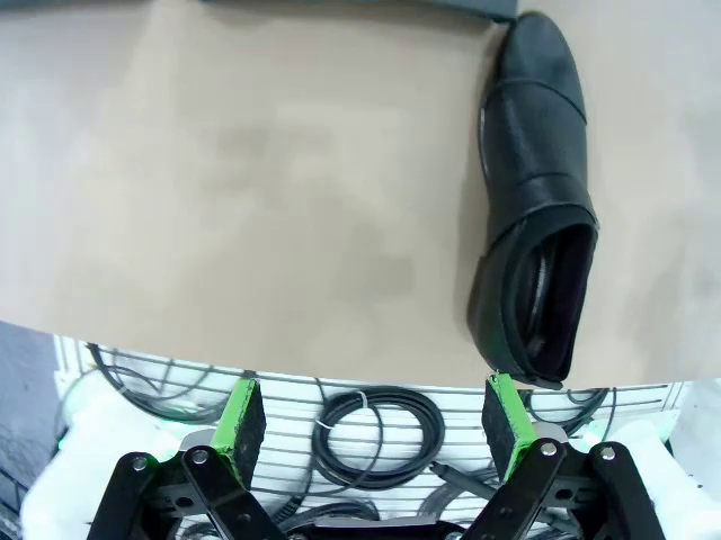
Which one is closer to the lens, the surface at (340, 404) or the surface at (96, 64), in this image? The surface at (96, 64)
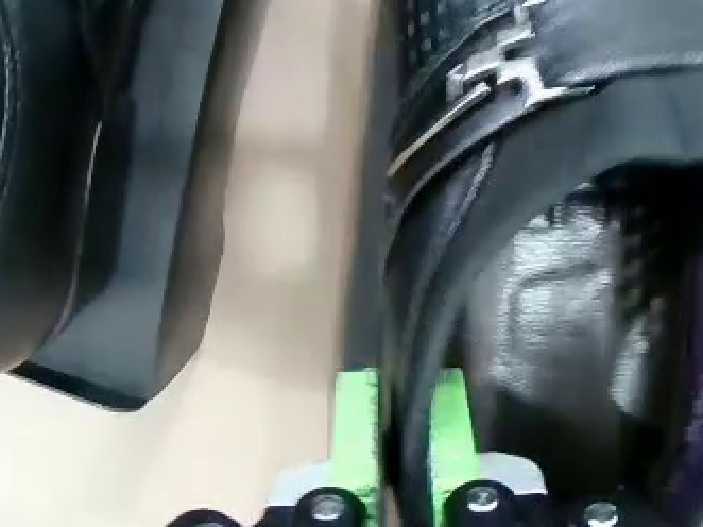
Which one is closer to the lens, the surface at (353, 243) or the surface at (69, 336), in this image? The surface at (69, 336)
